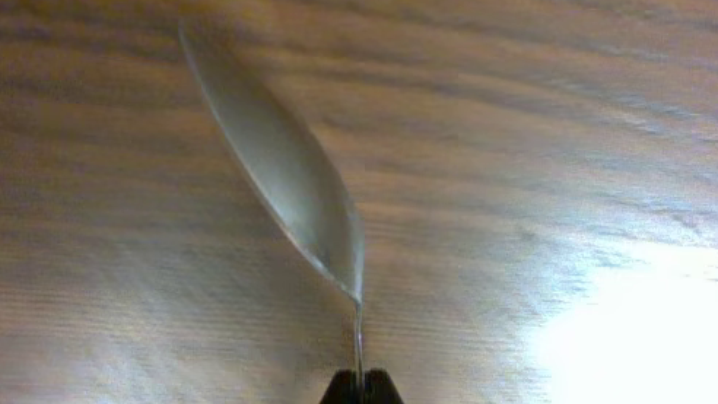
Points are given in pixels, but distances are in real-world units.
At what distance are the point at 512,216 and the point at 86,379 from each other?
9.7cm

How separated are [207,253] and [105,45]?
3.8cm

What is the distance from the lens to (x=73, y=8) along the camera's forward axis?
7.3cm

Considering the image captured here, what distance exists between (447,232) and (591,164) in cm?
2.8

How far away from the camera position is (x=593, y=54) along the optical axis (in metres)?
0.075

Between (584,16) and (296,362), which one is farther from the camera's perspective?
(296,362)

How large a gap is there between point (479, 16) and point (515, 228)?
0.123 ft

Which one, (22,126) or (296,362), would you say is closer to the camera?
(22,126)

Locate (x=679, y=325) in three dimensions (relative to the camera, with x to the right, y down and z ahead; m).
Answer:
(0.067, 0.026, 0.096)

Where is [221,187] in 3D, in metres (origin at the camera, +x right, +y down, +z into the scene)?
(-0.024, -0.002, 0.084)

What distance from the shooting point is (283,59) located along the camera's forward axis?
76 millimetres

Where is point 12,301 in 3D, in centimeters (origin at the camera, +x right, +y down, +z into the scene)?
(-6.9, 2.0, 9.4)

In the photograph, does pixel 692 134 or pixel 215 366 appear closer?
pixel 692 134

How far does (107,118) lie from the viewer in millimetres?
79

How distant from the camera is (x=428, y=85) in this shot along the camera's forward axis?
77 millimetres

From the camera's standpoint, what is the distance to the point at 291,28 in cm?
7.4

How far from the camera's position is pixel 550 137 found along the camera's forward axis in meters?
0.080

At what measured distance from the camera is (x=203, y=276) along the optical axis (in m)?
0.091

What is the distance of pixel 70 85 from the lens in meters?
0.077

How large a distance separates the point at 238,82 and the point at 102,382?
0.245ft
